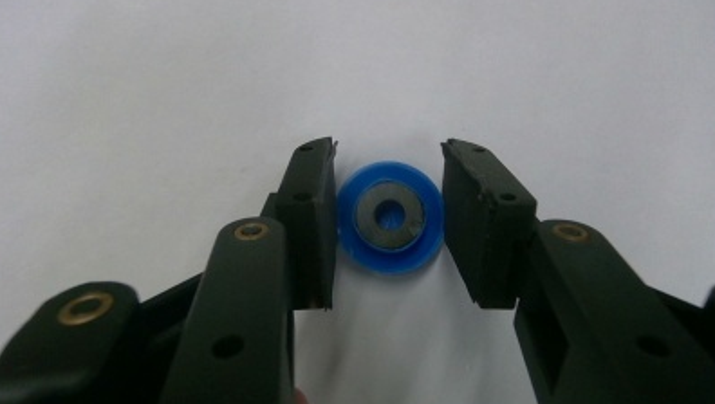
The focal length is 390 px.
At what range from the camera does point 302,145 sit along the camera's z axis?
0.11 meters

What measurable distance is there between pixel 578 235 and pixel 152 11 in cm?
13.3

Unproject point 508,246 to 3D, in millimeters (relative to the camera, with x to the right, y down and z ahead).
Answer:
(30, 9, 77)

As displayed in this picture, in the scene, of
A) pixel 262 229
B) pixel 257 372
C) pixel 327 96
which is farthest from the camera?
pixel 327 96

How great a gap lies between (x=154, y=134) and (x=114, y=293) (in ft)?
0.22

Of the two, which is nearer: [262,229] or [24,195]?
[262,229]

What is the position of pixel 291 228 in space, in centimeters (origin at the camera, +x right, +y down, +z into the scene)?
(-1.3, 0.5, 8.0)

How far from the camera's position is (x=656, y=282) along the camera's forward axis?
0.11m

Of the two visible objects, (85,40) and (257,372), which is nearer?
(257,372)

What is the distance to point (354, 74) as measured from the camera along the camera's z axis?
0.12 m

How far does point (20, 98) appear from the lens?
0.379 ft

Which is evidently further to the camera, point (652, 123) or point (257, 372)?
point (652, 123)

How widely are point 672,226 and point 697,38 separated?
6.5 cm

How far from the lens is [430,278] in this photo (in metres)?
0.11

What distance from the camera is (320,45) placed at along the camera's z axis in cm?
12.1

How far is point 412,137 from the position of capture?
0.12m

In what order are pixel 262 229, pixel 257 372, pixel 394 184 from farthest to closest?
pixel 394 184 → pixel 262 229 → pixel 257 372

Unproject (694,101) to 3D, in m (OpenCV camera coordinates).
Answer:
(0.106, -0.032, 0.121)

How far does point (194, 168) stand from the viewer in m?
0.11

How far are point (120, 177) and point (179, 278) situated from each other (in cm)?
3.4

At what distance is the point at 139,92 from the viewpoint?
0.383 feet

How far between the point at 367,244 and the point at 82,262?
77mm

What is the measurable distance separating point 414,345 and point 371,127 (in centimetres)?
6.3
